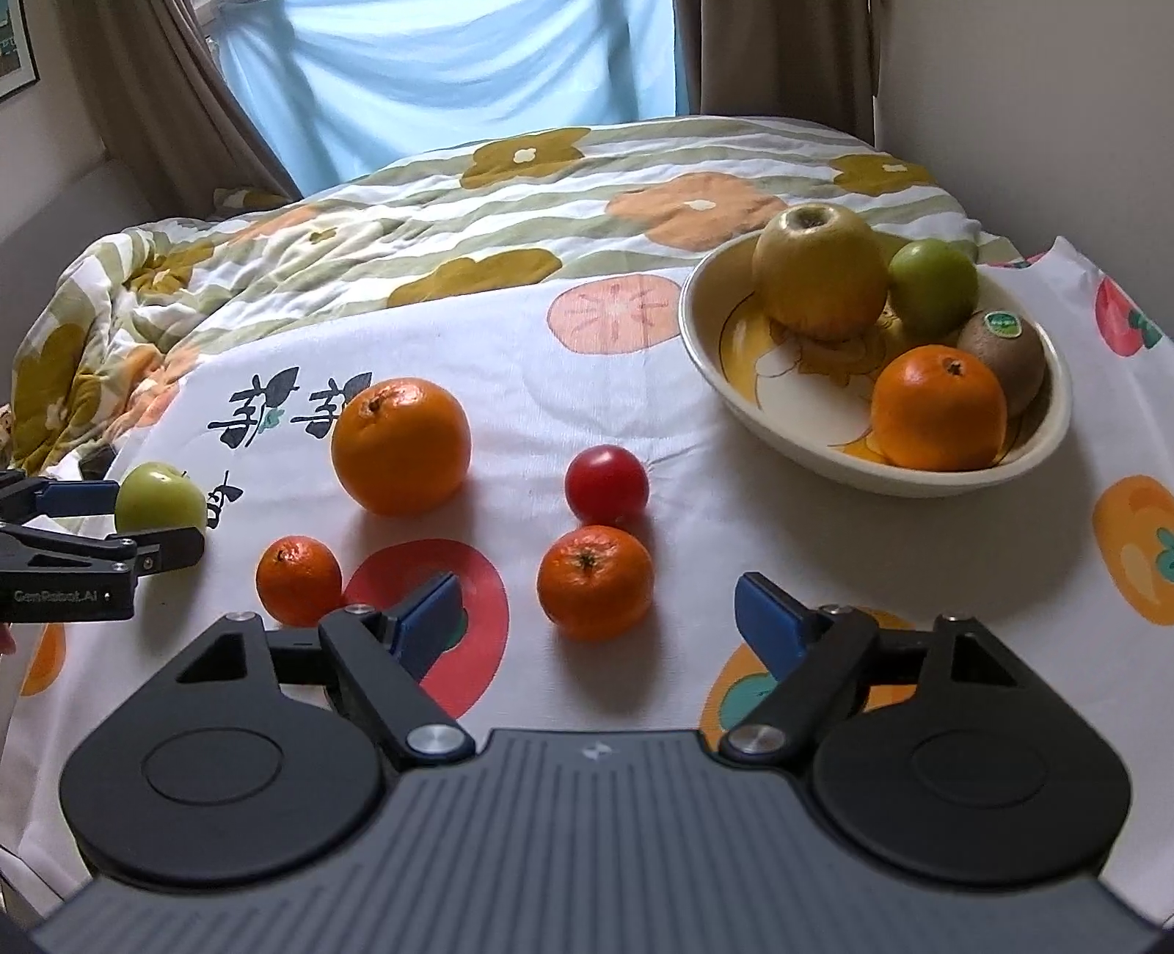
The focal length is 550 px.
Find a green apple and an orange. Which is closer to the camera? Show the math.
Green apple: pixel (931, 276), depth ≈ 22.8 cm
Orange: pixel (401, 445), depth ≈ 20.2 cm
Depths: 20.2 < 22.8
Answer: orange
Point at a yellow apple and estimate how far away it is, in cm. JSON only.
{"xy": [821, 276], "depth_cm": 23.1}
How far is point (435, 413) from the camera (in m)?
0.21
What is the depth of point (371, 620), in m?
0.09
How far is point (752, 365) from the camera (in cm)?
25.6
